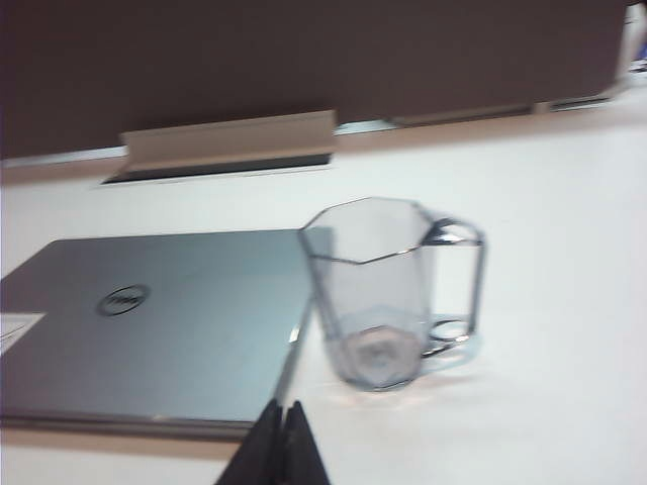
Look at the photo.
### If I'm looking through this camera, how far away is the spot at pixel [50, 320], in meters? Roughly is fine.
0.38 m

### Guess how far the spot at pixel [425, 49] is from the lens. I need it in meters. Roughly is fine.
0.68 m

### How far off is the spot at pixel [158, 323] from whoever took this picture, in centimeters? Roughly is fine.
36 cm

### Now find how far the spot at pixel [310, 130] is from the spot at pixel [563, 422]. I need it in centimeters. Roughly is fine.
58 cm

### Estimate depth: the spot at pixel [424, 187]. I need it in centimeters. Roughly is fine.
55 cm

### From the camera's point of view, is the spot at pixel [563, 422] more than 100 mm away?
yes

